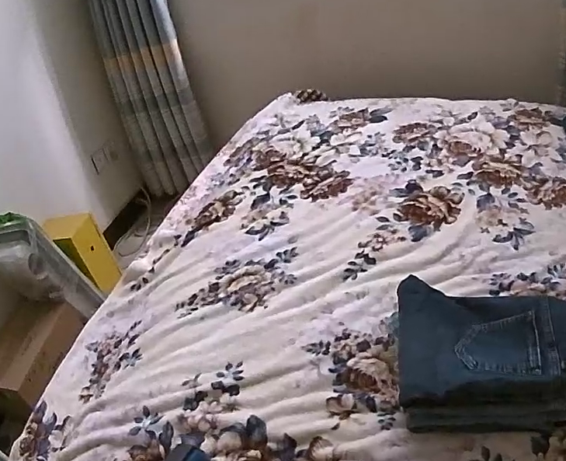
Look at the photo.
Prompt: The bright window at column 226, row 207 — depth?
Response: The camera can't see the bright window from here.

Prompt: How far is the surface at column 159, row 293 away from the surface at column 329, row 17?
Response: 1.30 meters

